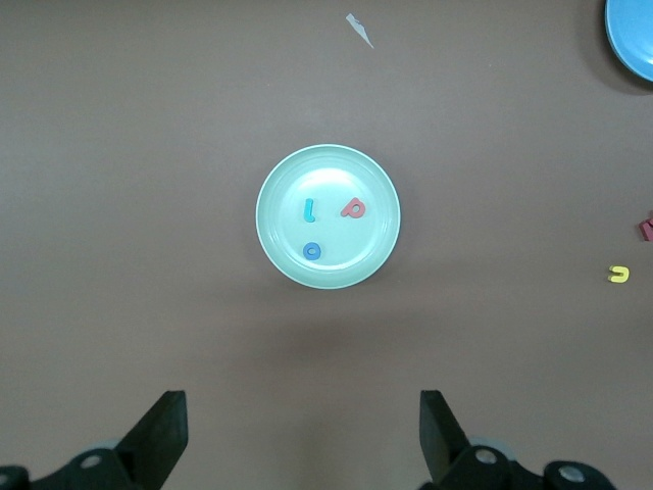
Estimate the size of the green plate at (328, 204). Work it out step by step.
Physical size ≈ 19.7 cm
Edge pixels: (328, 144), (328, 288)
Size in the image = 288 − 144 = 144 px
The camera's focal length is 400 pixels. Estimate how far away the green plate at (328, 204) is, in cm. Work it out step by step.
Depth = focal length × physical size / size in the image = 400 × 19.7 / 144 = 54.7 cm
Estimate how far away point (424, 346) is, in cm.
59.1
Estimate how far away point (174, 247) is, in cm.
57.7
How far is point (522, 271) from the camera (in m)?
0.571
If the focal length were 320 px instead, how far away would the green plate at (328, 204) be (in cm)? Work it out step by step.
Depth = focal length × physical size / size in the image = 320 × 19.7 / 144 = 43.8 cm
